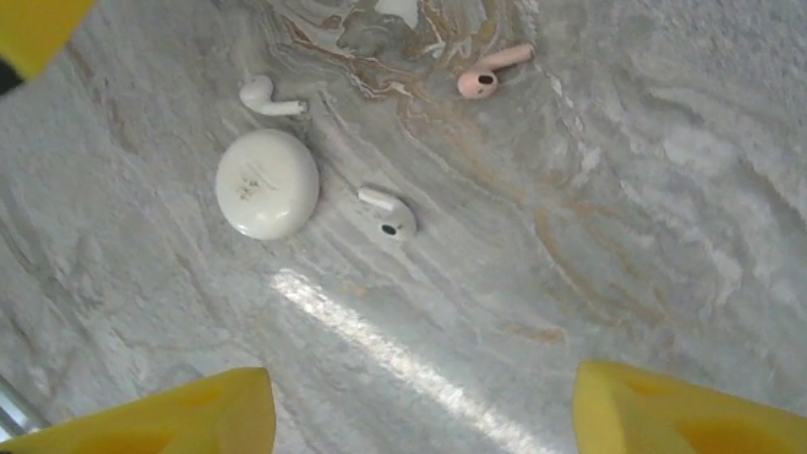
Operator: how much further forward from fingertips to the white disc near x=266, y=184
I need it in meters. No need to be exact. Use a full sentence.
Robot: The forward distance from the fingertips along the gripper's axis to the white disc near x=266, y=184 is 0.15 meters.
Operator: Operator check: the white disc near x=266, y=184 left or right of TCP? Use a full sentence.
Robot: Relative to my fingers, the white disc near x=266, y=184 is on my left.
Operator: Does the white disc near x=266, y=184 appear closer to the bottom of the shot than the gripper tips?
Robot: No.
